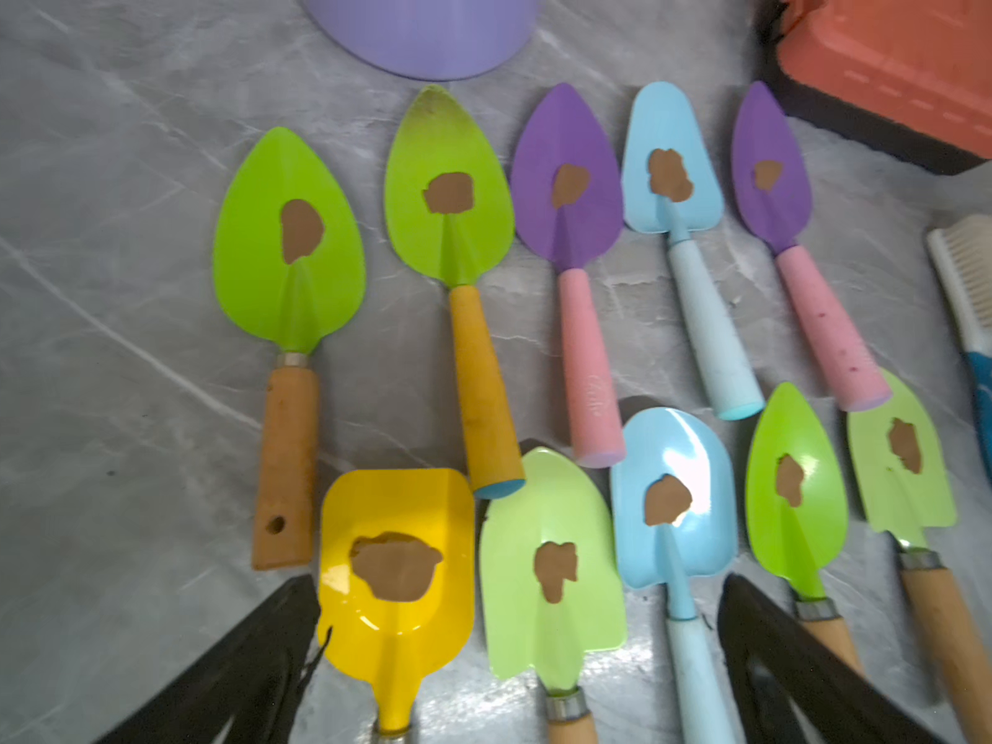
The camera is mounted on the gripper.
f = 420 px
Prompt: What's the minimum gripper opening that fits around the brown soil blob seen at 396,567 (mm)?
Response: 40 millimetres.

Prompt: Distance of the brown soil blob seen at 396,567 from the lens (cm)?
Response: 19.3 centimetres.

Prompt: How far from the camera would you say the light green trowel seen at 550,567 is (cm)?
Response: 21.3 centimetres.

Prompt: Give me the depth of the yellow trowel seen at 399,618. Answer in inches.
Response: 7.6 inches.

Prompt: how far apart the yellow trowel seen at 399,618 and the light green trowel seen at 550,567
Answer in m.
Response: 0.075 metres.

